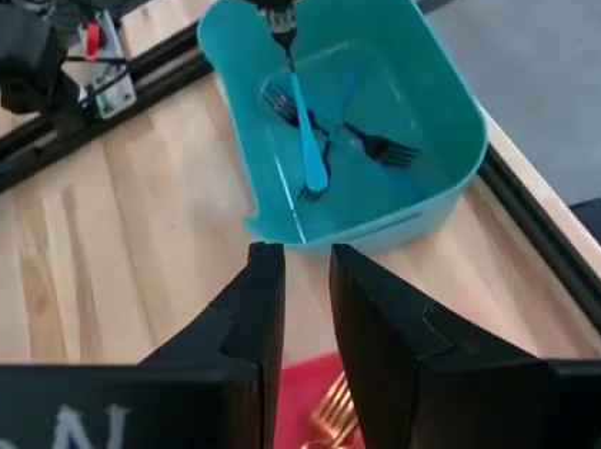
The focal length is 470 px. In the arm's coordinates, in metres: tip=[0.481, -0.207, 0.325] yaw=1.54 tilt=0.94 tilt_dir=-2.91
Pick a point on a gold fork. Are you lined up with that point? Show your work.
Gold fork: pixel (333, 419)
Where the gripper would land if lowered vertically: (415, 403)
Offset right in the image ≈ -0.065 m
Offset up in the image ≈ -0.011 m
Image right, in the arm's axes = (cos(yaw), sin(yaw)) = (cos(1.54), sin(1.54)) = (0.031, 1.000)
Image up, in the arm's axes = (-sin(yaw), cos(yaw)) = (-1.000, 0.031)
Move = offset right × image right + offset up × image up = -0.065 × (0.031, 1.000) + (-0.011) × (-1.000, 0.031) = (0.009, -0.065) m
Target = tip + move = (0.481, -0.207) + (0.009, -0.065) = (0.490, -0.272) m
Length of the move = √(0.009² + (-0.065)²) = 0.066 m
Lined up (within 0.02 m)? 0.066 ≥ 0.02, so no
